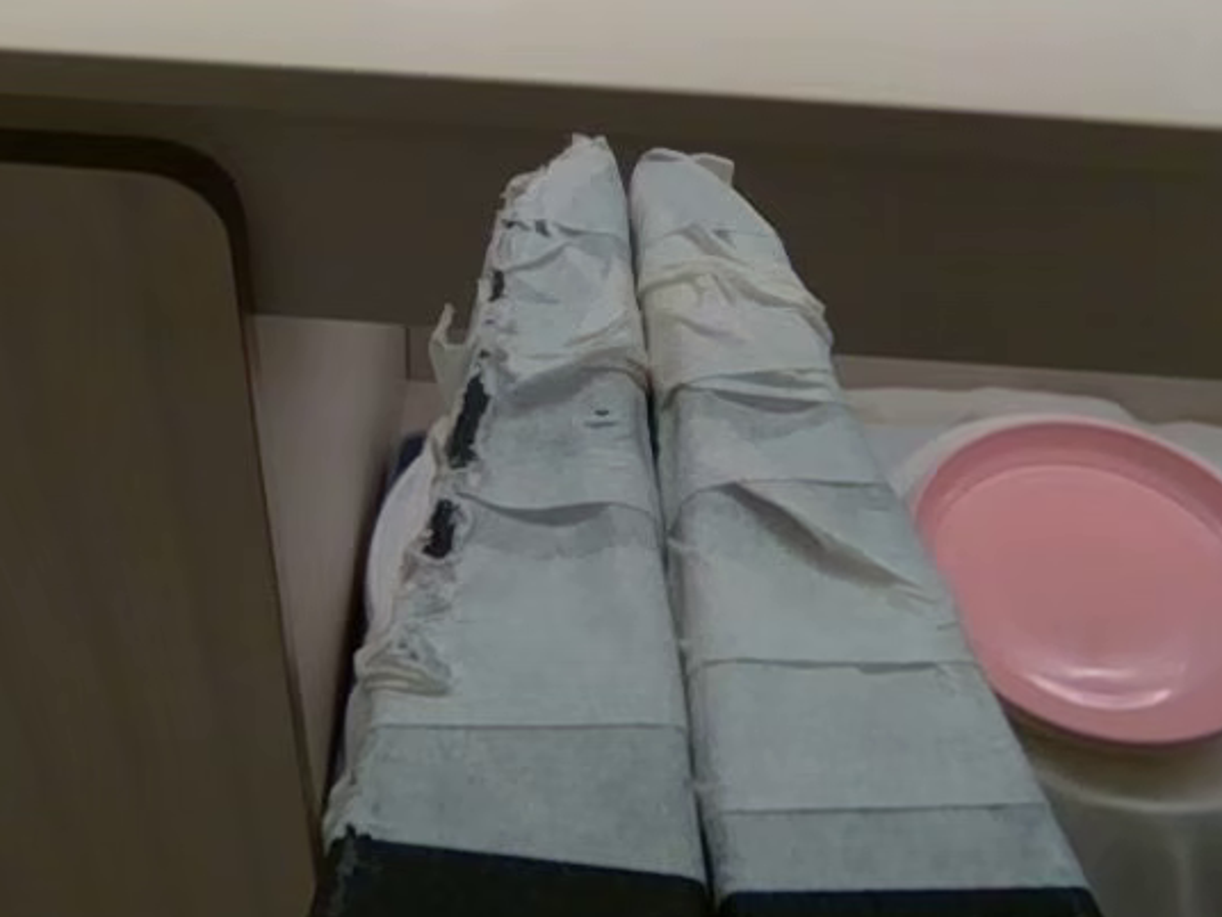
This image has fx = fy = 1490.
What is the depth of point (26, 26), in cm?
42.3
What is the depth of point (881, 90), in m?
0.410
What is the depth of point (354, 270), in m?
0.471
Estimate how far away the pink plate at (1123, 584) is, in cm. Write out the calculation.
True span ≈ 19.3 cm
Edges: (1046, 420), (1196, 738)
Span in the image = √((1196 − 1046)² + (738 − 420)²) = 352 px
Distance = focal length × true span ÷ span in the image = 1490 × 19.3 ÷ 352 = 81.7 cm
